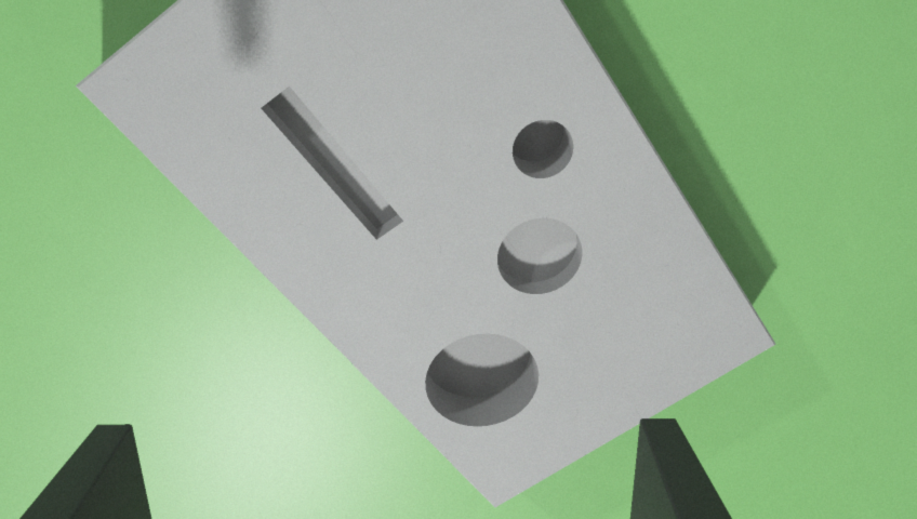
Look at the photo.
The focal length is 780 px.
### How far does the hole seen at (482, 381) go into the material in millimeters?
around 12 mm

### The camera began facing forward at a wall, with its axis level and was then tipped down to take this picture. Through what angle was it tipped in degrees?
around 62°

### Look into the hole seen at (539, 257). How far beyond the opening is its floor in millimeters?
around 5 mm

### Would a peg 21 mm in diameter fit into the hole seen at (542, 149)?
nope

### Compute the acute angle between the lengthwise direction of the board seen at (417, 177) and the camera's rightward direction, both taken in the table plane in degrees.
around 55°

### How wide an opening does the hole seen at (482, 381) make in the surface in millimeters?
around 27 mm

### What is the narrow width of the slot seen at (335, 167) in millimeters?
around 7 mm

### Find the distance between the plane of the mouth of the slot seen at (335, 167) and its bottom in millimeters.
around 5 mm

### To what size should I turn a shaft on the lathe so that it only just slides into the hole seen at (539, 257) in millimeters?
around 19 mm

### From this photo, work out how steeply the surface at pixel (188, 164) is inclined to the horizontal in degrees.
around 0°

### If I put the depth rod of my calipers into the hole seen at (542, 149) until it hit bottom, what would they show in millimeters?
around 10 mm

